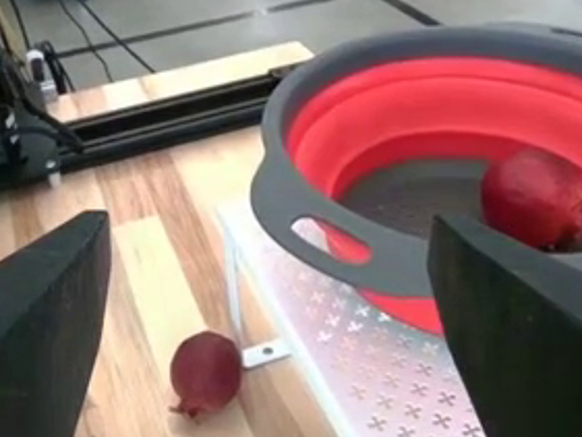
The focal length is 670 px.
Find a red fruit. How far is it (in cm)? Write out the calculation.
Location: (210, 361)
Edge pixels: (206, 332), (206, 413)
Span in the image = 413 − 332 = 81 px
True span ≈ 4.9 cm
Depth = focal length × true span ÷ span in the image = 670 × 4.9 ÷ 81 = 40.5 cm
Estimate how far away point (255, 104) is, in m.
0.76
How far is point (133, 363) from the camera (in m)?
0.48
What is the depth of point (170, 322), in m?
0.51
